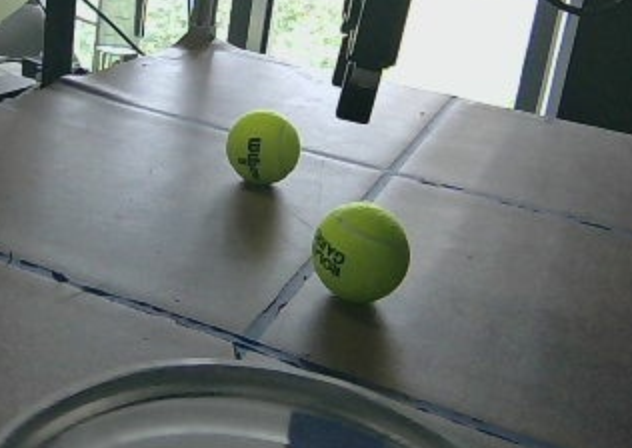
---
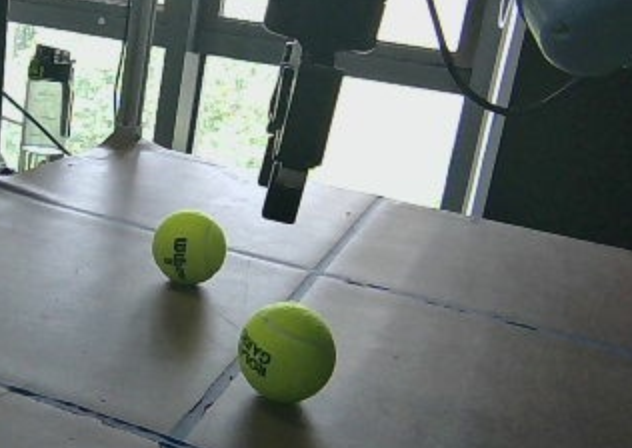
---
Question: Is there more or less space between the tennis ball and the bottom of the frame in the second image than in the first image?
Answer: less

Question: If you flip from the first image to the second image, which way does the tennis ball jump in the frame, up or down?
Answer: down

